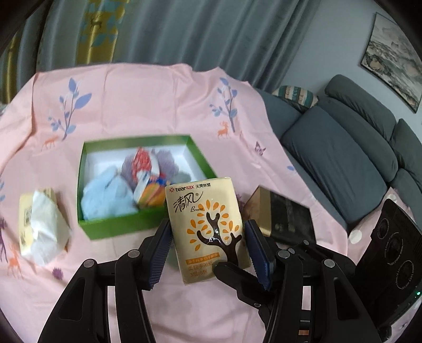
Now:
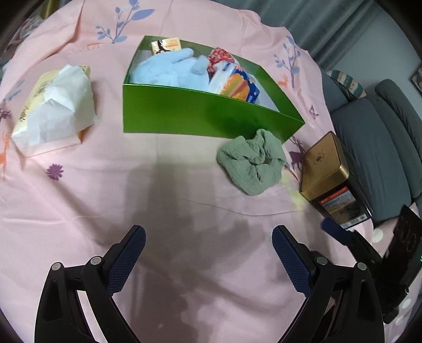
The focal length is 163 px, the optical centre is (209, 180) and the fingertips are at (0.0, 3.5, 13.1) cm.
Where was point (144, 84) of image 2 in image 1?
[90, 219]
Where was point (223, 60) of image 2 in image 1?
[142, 168]
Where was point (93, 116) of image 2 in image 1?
[68, 231]
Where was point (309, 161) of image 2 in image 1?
[248, 213]
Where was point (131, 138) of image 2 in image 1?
[97, 244]
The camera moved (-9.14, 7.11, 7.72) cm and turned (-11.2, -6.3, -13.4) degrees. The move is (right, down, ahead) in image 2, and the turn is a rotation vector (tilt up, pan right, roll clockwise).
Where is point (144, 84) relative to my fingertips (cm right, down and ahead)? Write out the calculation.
Match in image 1: (90, 219)
Lens distortion: too large to triangulate
Depth ~ 12.3 cm
Right of the camera ~ -6.0 cm
Down from the camera ~ -8.9 cm
From the fingertips = (right, down, depth) - fingertips = (-6.0, -8.9, 12.3) - (0.0, 3.5, 13.1) = (-6.0, -12.4, -0.8) cm
Would closing now pinch that exact spot? no
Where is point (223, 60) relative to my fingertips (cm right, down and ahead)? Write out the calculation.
Match in image 1: (142, 168)
Lens distortion: too large to triangulate
Depth ~ 17.6 cm
Right of the camera ~ 1.9 cm
Down from the camera ~ -16.3 cm
From the fingertips = (right, down, depth) - fingertips = (1.9, -16.3, 17.6) - (0.0, 3.5, 13.1) = (1.9, -19.8, 4.5) cm
Would closing now pinch that exact spot? no
